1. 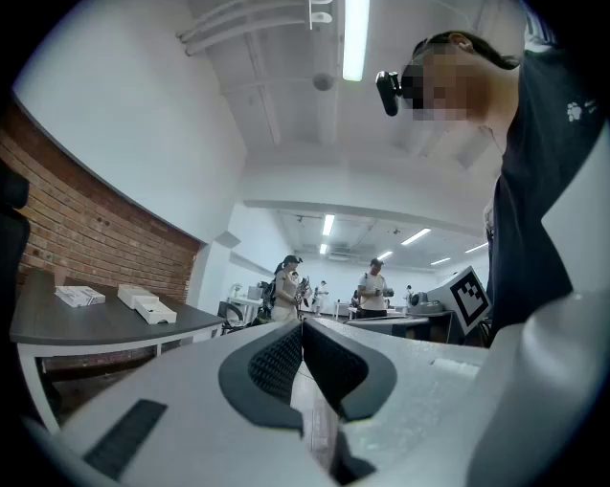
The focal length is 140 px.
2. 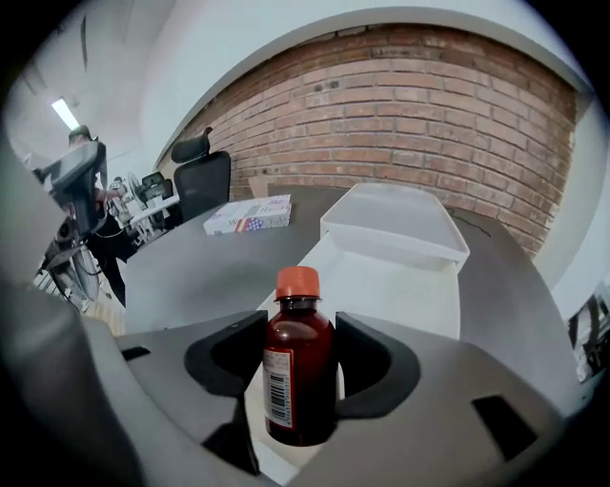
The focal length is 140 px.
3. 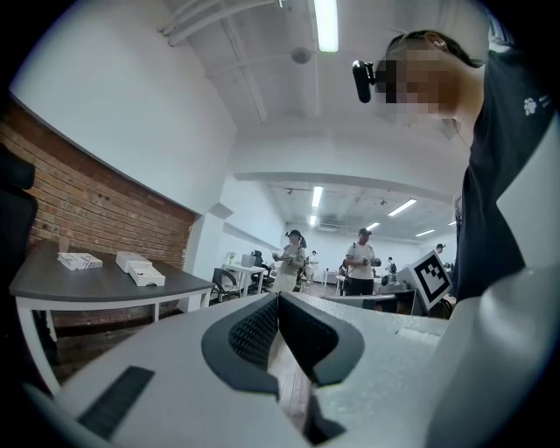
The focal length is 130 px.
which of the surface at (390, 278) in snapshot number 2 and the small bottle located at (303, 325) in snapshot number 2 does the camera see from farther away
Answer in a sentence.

The surface at (390, 278) in snapshot number 2 lies farther out.

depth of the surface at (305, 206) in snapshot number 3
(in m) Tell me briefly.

5.00 metres or so.

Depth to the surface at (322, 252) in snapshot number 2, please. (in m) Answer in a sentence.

Its depth is about 0.20 metres.

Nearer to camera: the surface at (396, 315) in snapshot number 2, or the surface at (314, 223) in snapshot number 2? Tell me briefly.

the surface at (396, 315) in snapshot number 2

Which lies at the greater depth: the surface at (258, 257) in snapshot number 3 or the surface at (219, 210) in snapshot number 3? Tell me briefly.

Looks like the surface at (258, 257) in snapshot number 3.

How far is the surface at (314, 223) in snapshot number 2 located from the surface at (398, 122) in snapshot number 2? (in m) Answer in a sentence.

It comes to 0.49 metres.

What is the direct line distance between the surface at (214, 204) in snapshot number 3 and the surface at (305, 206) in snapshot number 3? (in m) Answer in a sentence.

That's roughly 3.86 metres.

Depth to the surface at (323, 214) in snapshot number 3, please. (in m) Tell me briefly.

5.60 metres from the camera.

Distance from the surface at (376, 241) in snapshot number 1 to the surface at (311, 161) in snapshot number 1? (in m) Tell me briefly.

About 4.20 metres, straight-line.

